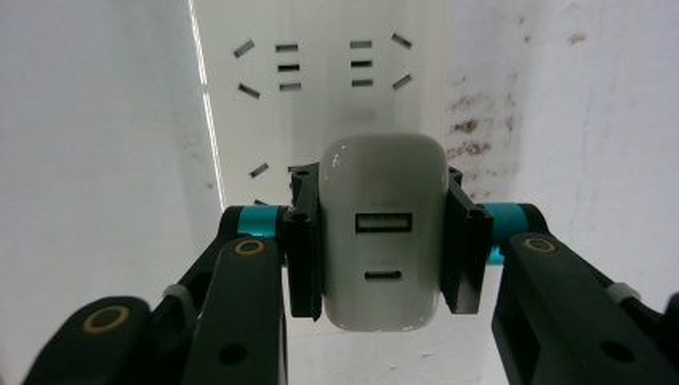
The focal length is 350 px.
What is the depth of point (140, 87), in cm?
14.2
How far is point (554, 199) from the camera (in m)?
0.176
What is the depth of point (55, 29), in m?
0.132
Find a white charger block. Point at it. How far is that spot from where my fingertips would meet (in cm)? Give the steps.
Where the fingertips would meet: pixel (366, 212), depth ≈ 11.2 cm
White charger block: pixel (383, 185), depth ≈ 8.8 cm
Forward = object depth − fingertip depth = 8.8 − 11.2 = -2.4 cm
Right of the fingertips ≈ 0.2 cm
Down from the fingertips ≈ -0.8 cm
Total distance = √(forward² + right² + down²) = √((-2.4)² + 0.2² + (-0.8)²) = 2.5 cm
